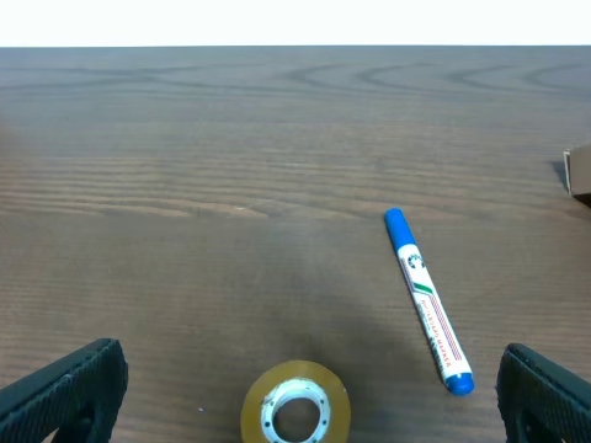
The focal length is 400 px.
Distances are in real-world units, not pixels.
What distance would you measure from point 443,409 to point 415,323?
54 mm

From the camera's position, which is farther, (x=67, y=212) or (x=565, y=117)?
(x=565, y=117)

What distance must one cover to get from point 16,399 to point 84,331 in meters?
0.220

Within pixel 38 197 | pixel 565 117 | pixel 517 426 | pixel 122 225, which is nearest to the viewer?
pixel 517 426

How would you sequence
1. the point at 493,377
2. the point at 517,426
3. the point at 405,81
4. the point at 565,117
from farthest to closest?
1. the point at 405,81
2. the point at 565,117
3. the point at 493,377
4. the point at 517,426

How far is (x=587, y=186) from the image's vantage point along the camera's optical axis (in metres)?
0.312

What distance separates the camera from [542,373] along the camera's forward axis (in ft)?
0.251

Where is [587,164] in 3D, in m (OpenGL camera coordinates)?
(0.235, 0.046, -0.311)

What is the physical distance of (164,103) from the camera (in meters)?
0.464

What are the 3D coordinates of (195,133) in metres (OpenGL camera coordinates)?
(-0.104, 0.091, -0.418)

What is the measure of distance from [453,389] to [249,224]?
7.35 inches

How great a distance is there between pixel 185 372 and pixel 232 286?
6.5cm

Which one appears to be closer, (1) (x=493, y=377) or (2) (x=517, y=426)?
(2) (x=517, y=426)

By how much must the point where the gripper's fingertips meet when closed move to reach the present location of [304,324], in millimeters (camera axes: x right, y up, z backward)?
(4, -32, -162)

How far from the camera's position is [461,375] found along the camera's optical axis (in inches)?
8.44

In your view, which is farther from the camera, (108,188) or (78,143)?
(78,143)

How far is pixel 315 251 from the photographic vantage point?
0.983 ft

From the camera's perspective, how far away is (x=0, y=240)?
323 mm

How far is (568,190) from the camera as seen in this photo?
0.335 meters

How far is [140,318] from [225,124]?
0.233m

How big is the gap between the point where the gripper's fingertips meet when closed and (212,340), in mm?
172

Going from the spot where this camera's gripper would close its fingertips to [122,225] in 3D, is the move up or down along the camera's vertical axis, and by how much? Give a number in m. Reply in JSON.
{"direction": "up", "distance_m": 0.030}

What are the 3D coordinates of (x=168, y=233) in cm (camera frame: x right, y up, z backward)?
(-10.1, -0.9, -32.0)

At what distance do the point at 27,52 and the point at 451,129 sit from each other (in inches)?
23.40

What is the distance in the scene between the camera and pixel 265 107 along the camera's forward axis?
1.471ft

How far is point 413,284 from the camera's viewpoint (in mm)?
262

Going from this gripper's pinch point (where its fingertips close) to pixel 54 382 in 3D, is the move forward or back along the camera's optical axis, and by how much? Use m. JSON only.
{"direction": "back", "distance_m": 0.022}
